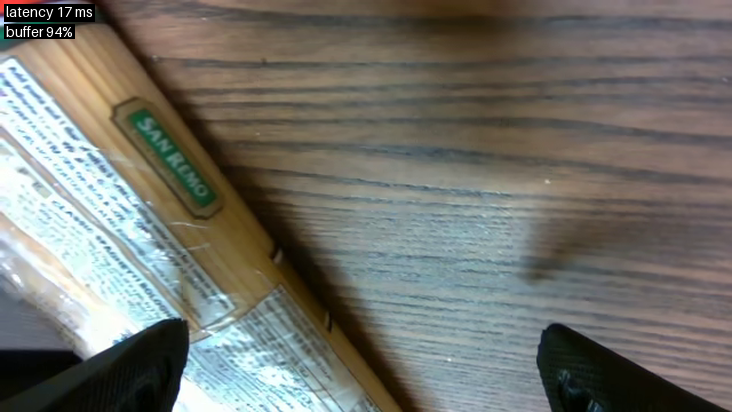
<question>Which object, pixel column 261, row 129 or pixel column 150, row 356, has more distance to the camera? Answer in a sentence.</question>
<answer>Pixel column 261, row 129 is farther.</answer>
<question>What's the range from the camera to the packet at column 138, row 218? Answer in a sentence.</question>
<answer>It's about 10.0 cm away.</answer>
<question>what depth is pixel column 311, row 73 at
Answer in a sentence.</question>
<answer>Pixel column 311, row 73 sits about 9.2 cm away.</answer>
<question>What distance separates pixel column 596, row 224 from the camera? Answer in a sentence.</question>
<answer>That's 9.5 cm.</answer>
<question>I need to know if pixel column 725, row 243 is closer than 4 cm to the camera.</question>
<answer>No.</answer>
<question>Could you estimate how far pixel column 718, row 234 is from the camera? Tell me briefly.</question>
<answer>About 9.0 cm from the camera.</answer>
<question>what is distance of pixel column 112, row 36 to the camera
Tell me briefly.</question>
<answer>About 9.5 cm from the camera.</answer>
